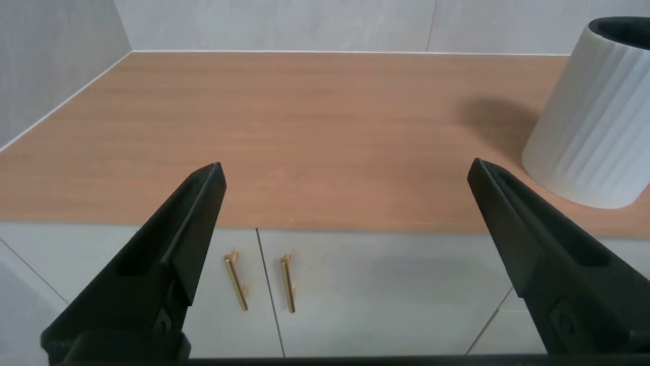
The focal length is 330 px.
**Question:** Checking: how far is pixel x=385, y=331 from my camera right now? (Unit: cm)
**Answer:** 69.5 cm

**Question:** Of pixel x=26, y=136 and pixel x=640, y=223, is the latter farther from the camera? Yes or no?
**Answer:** no

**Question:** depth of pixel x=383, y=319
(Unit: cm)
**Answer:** 65.0 cm

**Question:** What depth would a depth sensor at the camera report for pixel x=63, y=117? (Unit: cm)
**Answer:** 61.8 cm

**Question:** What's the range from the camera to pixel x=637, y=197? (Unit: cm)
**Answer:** 46.8 cm

